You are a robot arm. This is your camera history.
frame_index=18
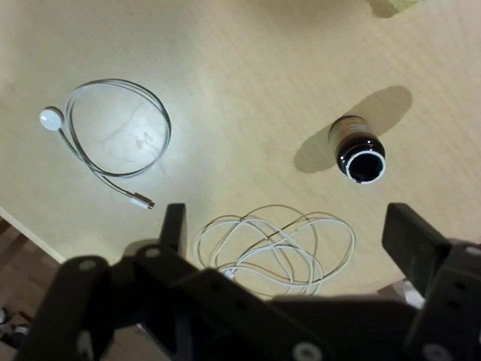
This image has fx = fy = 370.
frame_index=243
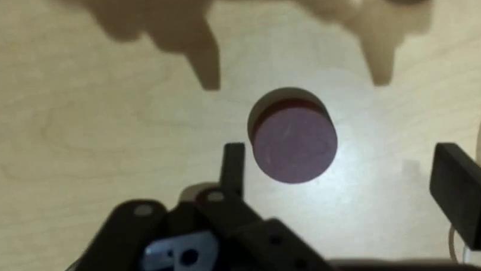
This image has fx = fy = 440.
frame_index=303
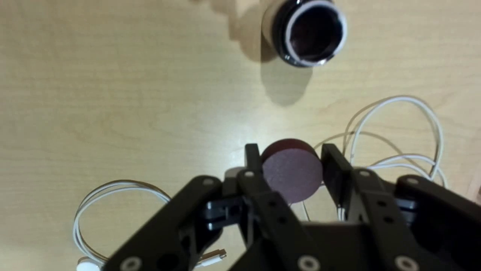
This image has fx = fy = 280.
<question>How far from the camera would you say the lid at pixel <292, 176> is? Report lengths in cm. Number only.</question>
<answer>16.4</answer>
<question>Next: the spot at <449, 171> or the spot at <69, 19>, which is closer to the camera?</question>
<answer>spot at <69, 19></answer>
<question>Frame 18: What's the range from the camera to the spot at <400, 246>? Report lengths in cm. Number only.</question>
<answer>14.9</answer>
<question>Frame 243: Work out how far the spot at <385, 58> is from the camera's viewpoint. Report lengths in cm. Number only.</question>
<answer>19.8</answer>
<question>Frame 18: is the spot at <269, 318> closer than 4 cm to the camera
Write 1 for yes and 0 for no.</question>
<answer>0</answer>
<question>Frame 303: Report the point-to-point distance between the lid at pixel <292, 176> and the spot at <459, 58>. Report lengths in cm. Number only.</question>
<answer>22.2</answer>
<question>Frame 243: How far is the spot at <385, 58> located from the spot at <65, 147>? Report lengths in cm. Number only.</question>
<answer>15.9</answer>
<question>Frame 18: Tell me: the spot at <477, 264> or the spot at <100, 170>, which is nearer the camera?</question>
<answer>spot at <477, 264></answer>
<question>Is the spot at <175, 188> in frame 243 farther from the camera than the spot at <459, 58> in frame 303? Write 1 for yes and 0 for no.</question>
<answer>0</answer>
